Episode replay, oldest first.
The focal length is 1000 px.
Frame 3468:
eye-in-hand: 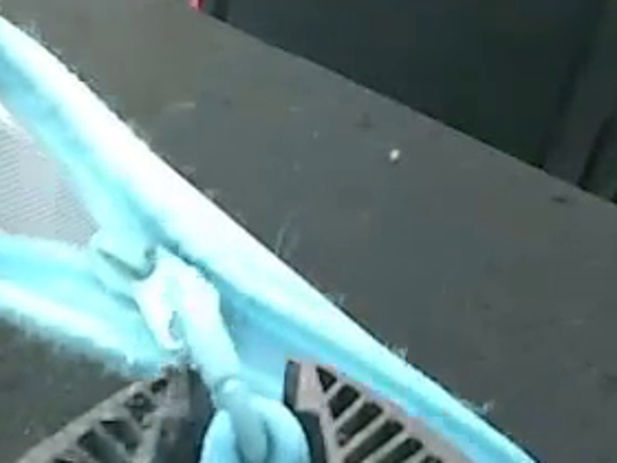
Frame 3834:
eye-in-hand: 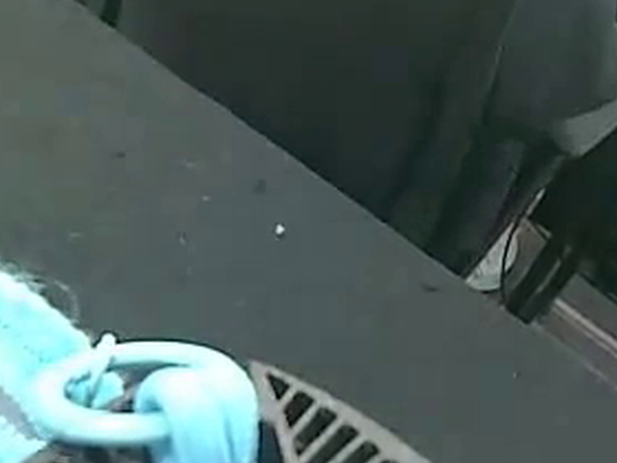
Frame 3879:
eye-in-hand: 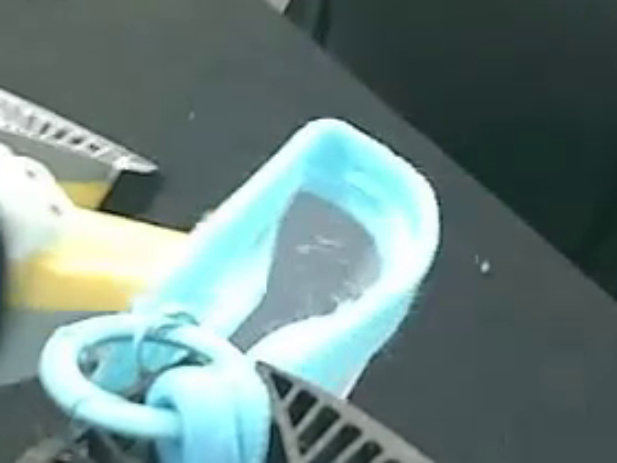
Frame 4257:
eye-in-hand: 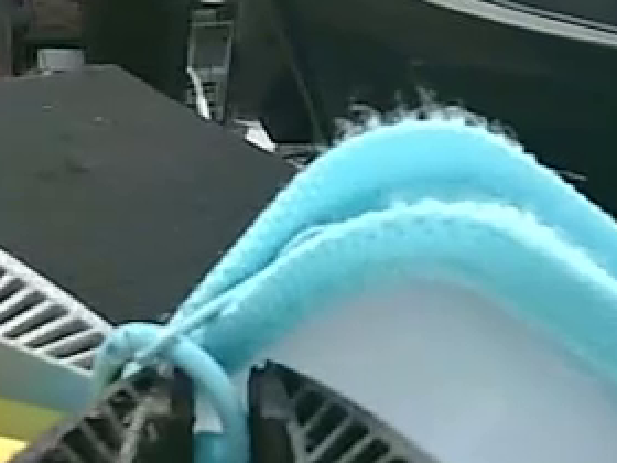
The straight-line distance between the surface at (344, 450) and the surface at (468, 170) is sixty-three millimetres.
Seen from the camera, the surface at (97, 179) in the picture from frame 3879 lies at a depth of two hundred fifty-two millimetres.
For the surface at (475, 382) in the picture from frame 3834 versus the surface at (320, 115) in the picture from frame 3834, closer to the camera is the surface at (475, 382) in the picture from frame 3834.
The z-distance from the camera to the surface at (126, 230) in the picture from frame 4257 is five hundred twenty-three millimetres.
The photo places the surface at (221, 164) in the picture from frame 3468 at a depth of four hundred thirty-four millimetres.
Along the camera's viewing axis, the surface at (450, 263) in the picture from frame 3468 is four hundred five millimetres out.
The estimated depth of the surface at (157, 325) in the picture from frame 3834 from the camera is four hundred thirty millimetres.
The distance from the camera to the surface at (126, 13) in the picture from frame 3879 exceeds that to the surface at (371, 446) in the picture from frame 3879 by four hundred thirty-two millimetres.
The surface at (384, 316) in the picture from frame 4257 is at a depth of one hundred fifty millimetres.
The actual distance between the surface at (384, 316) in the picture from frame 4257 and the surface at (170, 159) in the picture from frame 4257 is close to four hundred seventy millimetres.
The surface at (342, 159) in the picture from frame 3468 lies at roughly four hundred fifty-five millimetres from the camera.
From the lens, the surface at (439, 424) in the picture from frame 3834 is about four hundred forty-one millimetres away.
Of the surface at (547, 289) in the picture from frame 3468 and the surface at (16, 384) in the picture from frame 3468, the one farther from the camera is the surface at (547, 289) in the picture from frame 3468.
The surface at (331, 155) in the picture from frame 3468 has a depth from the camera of four hundred fifty-seven millimetres.
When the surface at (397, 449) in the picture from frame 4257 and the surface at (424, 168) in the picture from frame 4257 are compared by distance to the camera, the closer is the surface at (397, 449) in the picture from frame 4257.
